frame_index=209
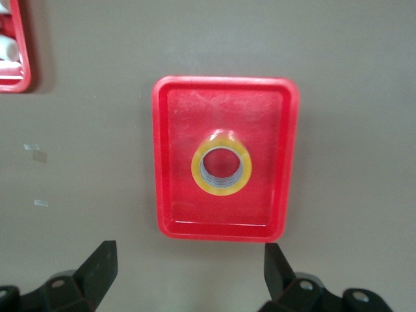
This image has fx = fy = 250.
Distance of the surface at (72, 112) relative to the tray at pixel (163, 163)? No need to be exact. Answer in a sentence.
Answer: Measured point to point, the tray at pixel (163, 163) and the surface at (72, 112) are 21 centimetres apart.
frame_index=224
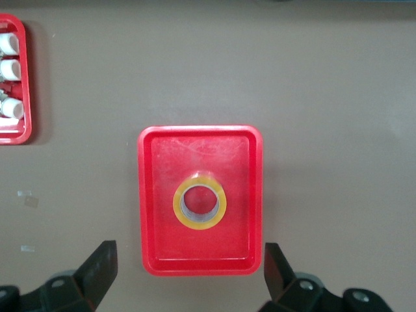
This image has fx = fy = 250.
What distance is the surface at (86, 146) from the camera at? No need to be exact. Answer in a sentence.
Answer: Judging by eye, the surface at (86, 146) is 56 centimetres from the camera.
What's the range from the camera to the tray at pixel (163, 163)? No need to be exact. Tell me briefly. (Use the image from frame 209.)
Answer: The depth of the tray at pixel (163, 163) is 50 centimetres.
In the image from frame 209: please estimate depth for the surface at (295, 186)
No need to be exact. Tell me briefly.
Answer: The surface at (295, 186) is at a depth of 52 centimetres.
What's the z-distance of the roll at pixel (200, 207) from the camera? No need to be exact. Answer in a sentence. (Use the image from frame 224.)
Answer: The camera sees the roll at pixel (200, 207) at a depth of 58 centimetres.
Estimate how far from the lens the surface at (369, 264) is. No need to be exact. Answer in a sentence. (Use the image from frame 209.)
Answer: Looking through the camera, the surface at (369, 264) is about 57 centimetres away.
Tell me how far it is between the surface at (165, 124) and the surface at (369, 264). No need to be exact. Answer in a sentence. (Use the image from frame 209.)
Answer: The distance from the surface at (165, 124) to the surface at (369, 264) is 55 centimetres.
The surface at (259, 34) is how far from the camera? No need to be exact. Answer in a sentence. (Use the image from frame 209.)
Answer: Measured from the camera, the surface at (259, 34) is 45 centimetres away.
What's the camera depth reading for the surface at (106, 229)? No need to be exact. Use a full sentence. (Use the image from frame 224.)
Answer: The camera's distance to the surface at (106, 229) comes out to 58 centimetres.
